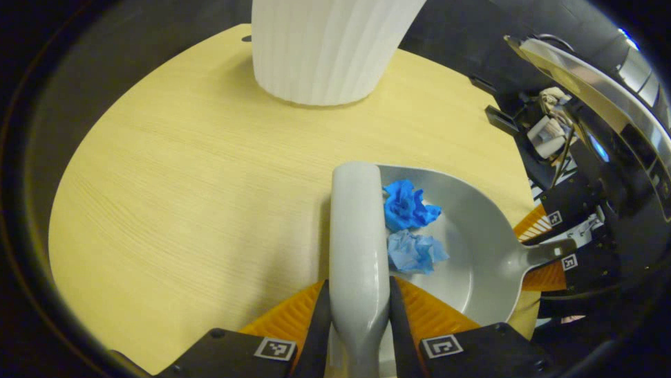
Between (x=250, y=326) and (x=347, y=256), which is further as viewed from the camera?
(x=347, y=256)

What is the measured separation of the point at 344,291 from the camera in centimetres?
11.2

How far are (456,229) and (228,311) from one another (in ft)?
0.780

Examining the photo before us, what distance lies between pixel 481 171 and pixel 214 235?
0.341 m

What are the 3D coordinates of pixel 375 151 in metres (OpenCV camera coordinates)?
(0.045, -0.048, 0.245)

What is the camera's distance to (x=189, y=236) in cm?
15.8

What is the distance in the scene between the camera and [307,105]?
260 millimetres

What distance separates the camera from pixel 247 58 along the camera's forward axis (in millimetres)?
298

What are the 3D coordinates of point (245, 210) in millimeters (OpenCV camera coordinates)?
(-79, 22, 182)

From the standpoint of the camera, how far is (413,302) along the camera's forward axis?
0.330 ft

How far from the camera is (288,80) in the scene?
0.741ft

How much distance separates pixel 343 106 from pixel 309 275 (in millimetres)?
232

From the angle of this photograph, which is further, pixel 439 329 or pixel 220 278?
pixel 220 278

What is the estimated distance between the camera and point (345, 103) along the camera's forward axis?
0.909 feet

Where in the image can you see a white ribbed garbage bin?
[329, 23]

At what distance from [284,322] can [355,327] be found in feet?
0.134

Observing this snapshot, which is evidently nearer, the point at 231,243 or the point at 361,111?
the point at 231,243

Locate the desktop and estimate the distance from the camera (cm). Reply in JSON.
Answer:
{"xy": [191, 196], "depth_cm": 17.2}

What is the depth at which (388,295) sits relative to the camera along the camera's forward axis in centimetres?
11.2

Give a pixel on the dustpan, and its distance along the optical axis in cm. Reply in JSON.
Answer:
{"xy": [474, 259], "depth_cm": 19.0}
